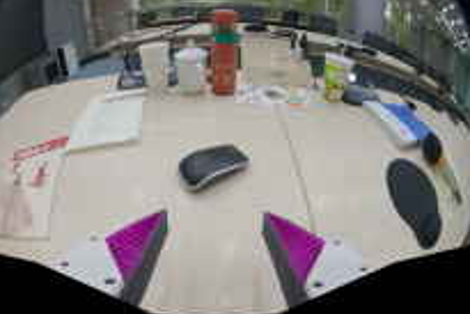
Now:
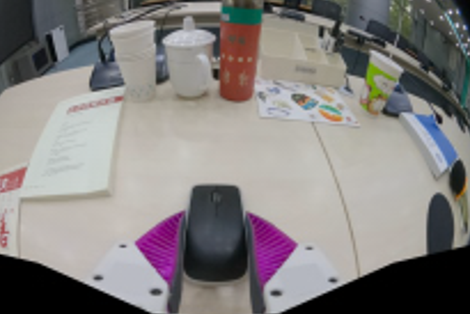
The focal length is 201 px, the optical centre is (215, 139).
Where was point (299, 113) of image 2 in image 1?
[267, 102]
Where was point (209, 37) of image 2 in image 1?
[204, 53]
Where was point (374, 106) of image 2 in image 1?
[332, 95]
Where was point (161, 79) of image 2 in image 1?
[172, 83]
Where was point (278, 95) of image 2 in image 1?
[254, 91]
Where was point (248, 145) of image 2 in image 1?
[227, 118]
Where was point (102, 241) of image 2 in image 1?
[131, 165]
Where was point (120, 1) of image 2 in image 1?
[128, 19]
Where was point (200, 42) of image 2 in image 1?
[198, 56]
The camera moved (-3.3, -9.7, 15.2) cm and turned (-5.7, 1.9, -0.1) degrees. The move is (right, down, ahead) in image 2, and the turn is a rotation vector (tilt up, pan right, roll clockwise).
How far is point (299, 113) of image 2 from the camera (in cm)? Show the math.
Match in image 1: (267, 102)
Lens distortion: too large to triangulate
Estimated depth ≈ 33.6 cm
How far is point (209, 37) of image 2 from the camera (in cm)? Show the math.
Match in image 1: (204, 53)
Lens distortion: too large to triangulate
Estimated depth ≈ 29.4 cm
